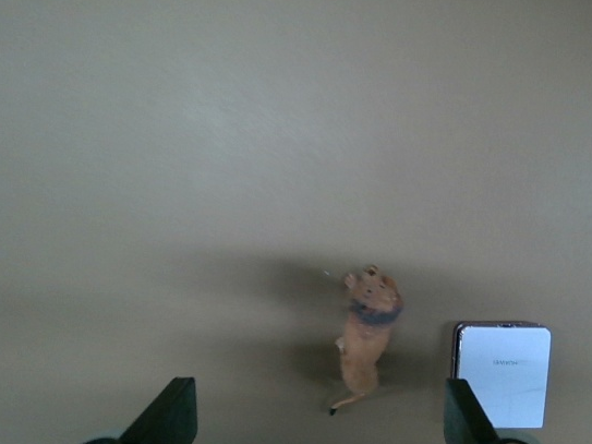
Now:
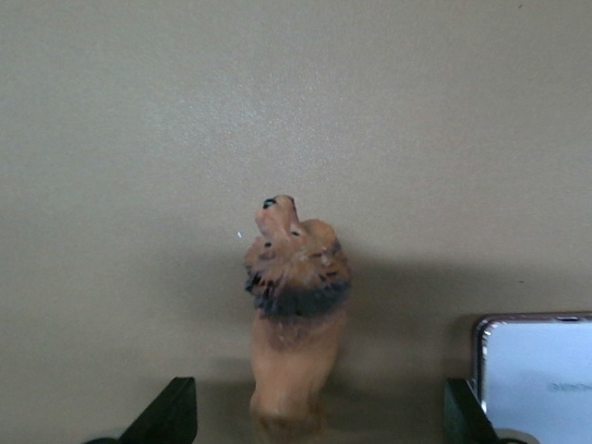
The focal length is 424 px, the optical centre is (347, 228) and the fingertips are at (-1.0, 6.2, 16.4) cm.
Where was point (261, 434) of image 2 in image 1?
[351, 380]
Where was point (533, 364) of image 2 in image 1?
[486, 350]
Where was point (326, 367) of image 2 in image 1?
[383, 347]
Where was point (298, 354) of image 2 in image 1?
[374, 341]
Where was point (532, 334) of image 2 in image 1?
[486, 333]
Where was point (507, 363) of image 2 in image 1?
[472, 349]
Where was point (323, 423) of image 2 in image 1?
[376, 378]
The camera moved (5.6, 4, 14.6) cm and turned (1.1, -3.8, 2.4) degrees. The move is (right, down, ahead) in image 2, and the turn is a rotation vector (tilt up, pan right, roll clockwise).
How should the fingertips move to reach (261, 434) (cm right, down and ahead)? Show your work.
Same point in image 1: (351, 380)
Lens distortion: small
Corrected for the turn = (351, 380) rotated by (-1.1, 3.8, -2.4) degrees = (386, 389)
Disparity in x = 386 - 261 = 125 px
Pixels from centre = 386 - 347 = 39 px
Depth = (focal length · move right - pixels from centre · move ahead) / disparity = (424 · 5.6 - 39 · 14.6) / 125 = (2374.4 - 569.4) / 125 = 1805 / 125 = 14.4 cm
Right of the camera = (x - centre x) · depth / focal length = (261 - 347) · 14.4 / 424 = -2.9 cm
Down from the camera = (y - centre y) · depth / focal length = (434 - 228) · 14.4 / 424 = 7.0 cm
Offset = (right, down, depth) - fingertips = (-2.9, 7.0, 14.4) - (-1.0, 6.2, 16.4) = (-1.9, 0.8, -2.0) cm
Would the fingertips close on that exact spot? yes
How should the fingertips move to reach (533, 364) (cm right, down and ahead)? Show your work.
Same point in image 1: (486, 350)
Lens distortion: small, but the point shifts too little to triangulate reliably
Estimated depth ≈ 18.6 cm
Right of the camera = (x - centre x) · depth / focal length = (533 - 347) · 18.6 / 424 = 8.2 cm
Down from the camera = (y - centre y) · depth / focal length = (364 - 228) · 18.6 / 424 = 6.0 cm
Offset = (right, down, depth) - fingertips = (8.2, 6.0, 18.6) - (-1.0, 6.2, 16.4) = (9.2, -0.2, 2.2) cm
Would the fingertips close on that exact spot? no
